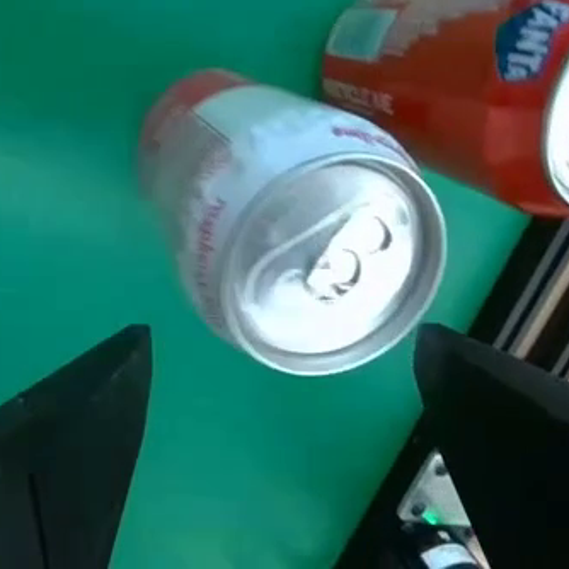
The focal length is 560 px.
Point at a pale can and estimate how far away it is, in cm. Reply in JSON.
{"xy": [297, 247], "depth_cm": 11.9}
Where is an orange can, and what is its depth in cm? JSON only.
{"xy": [554, 94], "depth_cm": 12.7}
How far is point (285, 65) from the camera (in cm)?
22.7
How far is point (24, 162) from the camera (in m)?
0.212
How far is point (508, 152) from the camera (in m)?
0.139
